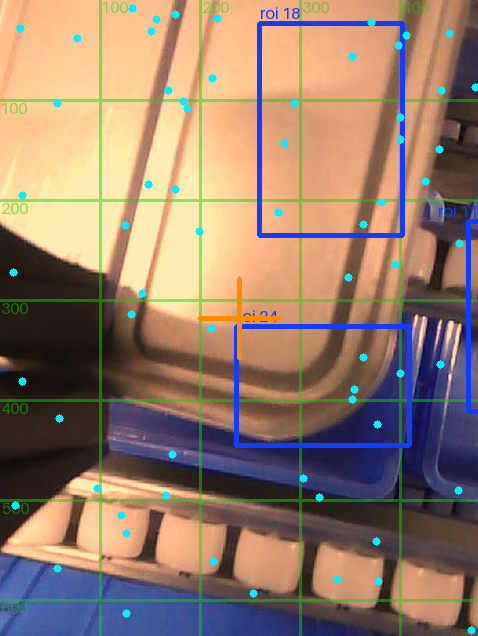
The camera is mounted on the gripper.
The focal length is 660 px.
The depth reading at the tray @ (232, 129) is 13 centimetres.
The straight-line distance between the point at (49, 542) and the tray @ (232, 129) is 24 centimetres.
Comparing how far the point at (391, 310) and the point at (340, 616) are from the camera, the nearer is the point at (391, 310).
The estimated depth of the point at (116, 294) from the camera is 12 centimetres.
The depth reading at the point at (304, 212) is 12 centimetres.
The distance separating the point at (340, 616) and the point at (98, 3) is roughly 26 centimetres.
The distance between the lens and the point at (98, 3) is 14 centimetres.
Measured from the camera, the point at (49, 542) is 30 centimetres away.
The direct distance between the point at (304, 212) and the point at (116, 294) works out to 4 centimetres.
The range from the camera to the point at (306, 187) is 12 centimetres.
